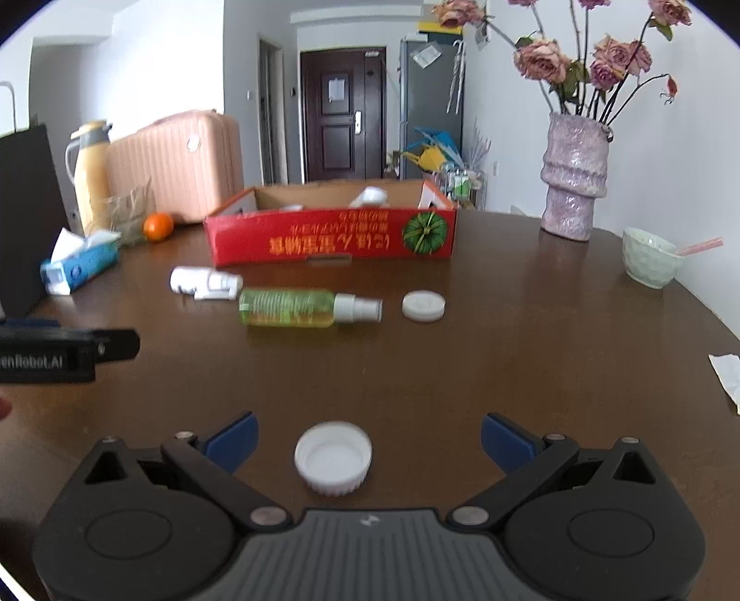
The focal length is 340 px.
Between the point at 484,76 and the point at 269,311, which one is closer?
the point at 269,311

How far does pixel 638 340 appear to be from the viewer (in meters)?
0.289

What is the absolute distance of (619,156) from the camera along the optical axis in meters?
0.591

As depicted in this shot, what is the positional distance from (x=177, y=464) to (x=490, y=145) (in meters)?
2.229

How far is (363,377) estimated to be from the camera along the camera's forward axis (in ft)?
0.835

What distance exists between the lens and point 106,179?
1.880ft

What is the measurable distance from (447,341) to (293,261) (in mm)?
244

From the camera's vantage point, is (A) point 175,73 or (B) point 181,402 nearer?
(B) point 181,402

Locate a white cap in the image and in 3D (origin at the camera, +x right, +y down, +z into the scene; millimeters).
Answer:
[333, 458], at (-20, 67, 176)

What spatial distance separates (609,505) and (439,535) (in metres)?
0.036

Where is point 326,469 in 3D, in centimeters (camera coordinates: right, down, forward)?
(-2.4, 7.2, 17.2)

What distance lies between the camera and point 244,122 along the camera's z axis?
2.667 meters

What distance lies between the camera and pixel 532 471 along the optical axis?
69mm

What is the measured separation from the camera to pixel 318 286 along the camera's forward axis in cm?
37.9

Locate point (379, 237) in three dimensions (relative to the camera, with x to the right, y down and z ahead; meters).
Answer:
(0.011, -0.121, 0.423)

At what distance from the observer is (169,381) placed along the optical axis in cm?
24.6

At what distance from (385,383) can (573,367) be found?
164mm

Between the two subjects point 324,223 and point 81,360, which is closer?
point 81,360
